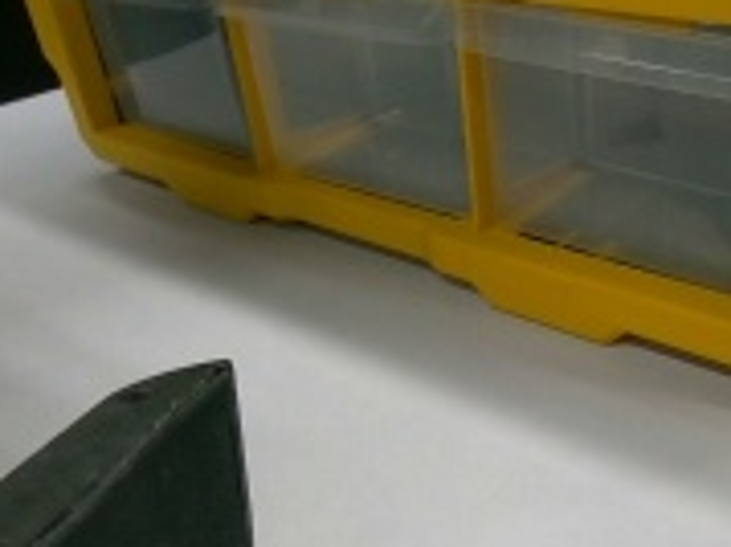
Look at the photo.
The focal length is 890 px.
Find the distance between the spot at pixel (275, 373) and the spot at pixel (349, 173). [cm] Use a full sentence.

The vector from the spot at pixel (275, 373) to the spot at pixel (349, 173) has a length of 10.1 cm.

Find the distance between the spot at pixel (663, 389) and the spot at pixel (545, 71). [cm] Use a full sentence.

The vector from the spot at pixel (663, 389) to the spot at pixel (545, 71) has a length of 10.6 cm.

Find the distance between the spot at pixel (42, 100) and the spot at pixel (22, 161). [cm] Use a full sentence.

The vector from the spot at pixel (42, 100) to the spot at pixel (22, 161) has a length of 12.2 cm.

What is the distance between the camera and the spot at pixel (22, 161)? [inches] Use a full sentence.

In this image, the depth of the spot at pixel (22, 161) is roughly 21.0 in.

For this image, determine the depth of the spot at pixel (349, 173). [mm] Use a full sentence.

The estimated depth of the spot at pixel (349, 173) from the camera is 371 mm.

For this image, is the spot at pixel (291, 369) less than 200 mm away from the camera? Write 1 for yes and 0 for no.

0

